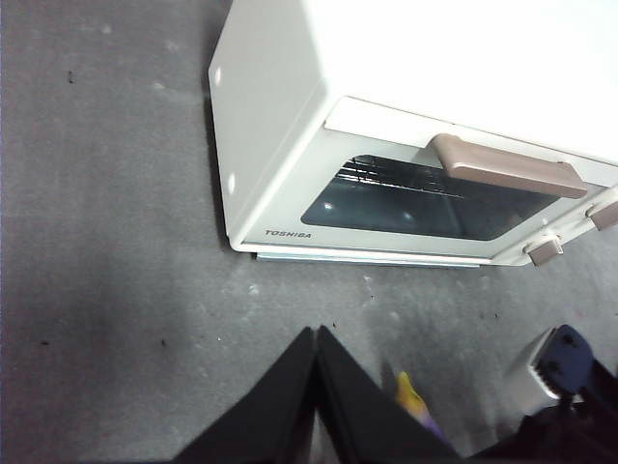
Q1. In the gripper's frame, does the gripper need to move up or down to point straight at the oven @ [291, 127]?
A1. up

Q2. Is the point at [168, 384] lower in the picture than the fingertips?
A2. Yep.

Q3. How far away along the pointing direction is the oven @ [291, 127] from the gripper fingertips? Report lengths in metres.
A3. 0.165

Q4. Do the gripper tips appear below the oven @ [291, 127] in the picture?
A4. Yep.

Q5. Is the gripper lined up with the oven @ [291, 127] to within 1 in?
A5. Nope.

